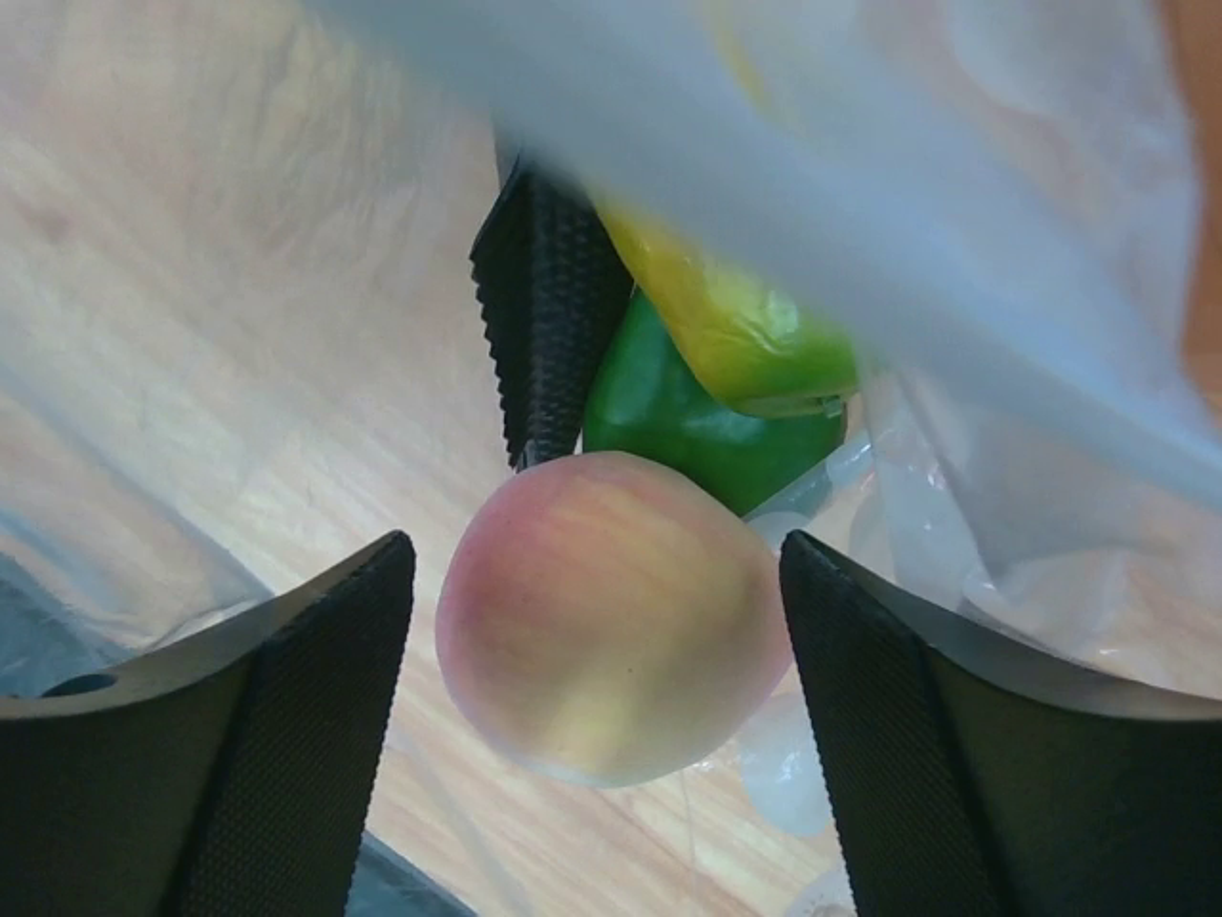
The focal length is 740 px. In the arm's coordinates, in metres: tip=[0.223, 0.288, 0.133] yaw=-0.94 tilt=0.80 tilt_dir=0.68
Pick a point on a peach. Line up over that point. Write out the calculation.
Peach: at (613, 635)
Going straight down, the gripper lands at: (599, 551)
Error right in the picture ≈ 0.003 m
Error up in the picture ≈ -0.017 m
Picture right, in the arm's axes = (cos(yaw), sin(yaw)) = (cos(-0.94), sin(-0.94)) = (0.590, -0.808)
Picture up, in the arm's axes = (-sin(yaw), cos(yaw)) = (0.808, 0.590)
Move = error right × picture right + error up × picture up = 0.003 × (0.590, -0.808) + (-0.017) × (0.808, 0.590) = (-0.012, -0.012) m
New position = tip + move = (0.223, 0.288) + (-0.012, -0.012) = (0.211, 0.276) m
Length of the move = √((-0.012)² + (-0.012)²) = 0.017 m
Lined up before moving (within 0.02 m)? 0.017 < 0.02, so yes
